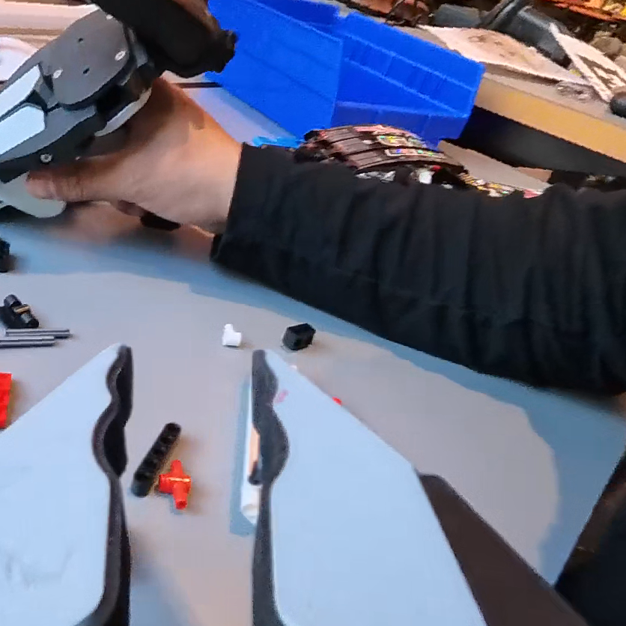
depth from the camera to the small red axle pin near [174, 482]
Approximately 219 mm.

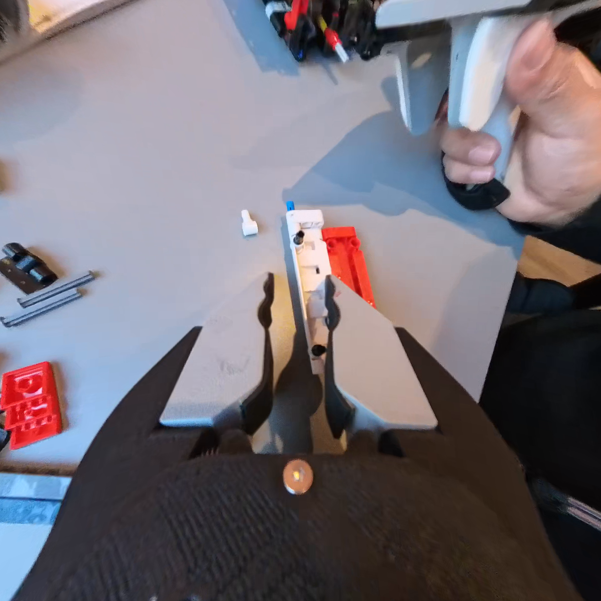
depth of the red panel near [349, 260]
Approximately 164 mm.

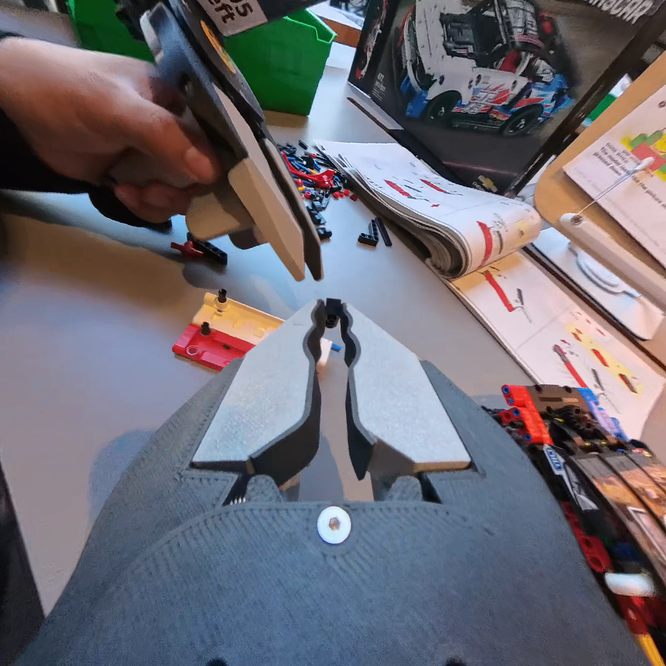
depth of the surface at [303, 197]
Approximately 328 mm.

